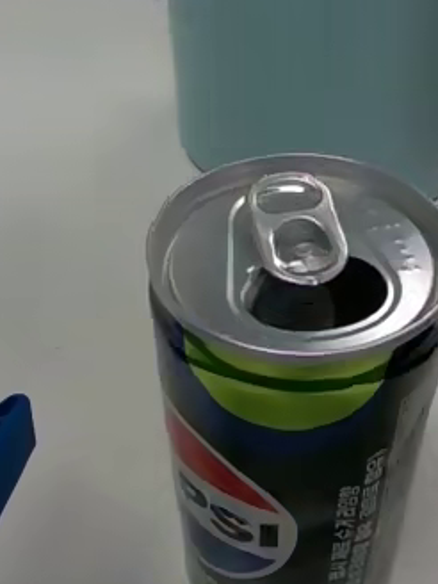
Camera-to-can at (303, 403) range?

10.5 centimetres

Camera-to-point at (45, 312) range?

25.4 centimetres

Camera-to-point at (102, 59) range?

40.5 centimetres

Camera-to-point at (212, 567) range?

15.2 centimetres

